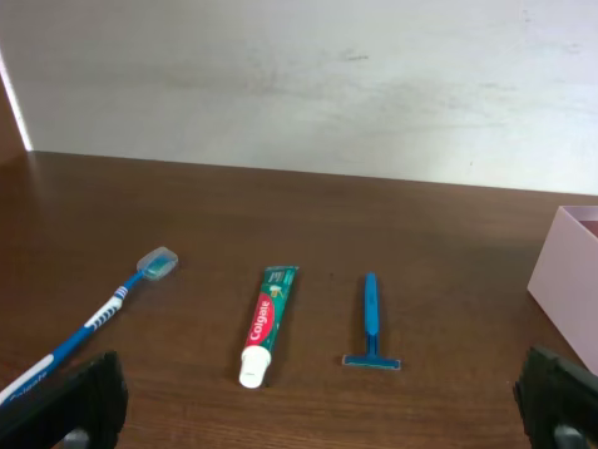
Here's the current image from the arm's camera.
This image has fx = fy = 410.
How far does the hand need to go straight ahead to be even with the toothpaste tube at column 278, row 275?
9.9 in along the approach axis.
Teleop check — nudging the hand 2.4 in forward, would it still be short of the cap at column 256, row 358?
Yes
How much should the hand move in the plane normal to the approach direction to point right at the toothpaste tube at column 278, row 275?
Move 1.7 in to the left and 5.3 in down.
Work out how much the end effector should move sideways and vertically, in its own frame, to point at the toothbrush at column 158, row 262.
The alignment correction needed for the toothbrush at column 158, row 262 in the gripper's frame is 6.3 in to the left and 5.2 in down.
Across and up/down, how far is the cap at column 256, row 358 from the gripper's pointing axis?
The in-plane displacement from the gripper axis to the cap at column 256, row 358 amounts to 1.9 in to the left and 5.4 in down.
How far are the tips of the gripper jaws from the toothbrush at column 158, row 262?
Roughly 13.2 in.
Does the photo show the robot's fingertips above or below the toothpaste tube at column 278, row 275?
The robot's fingertips appear below the toothpaste tube at column 278, row 275 in the photo.
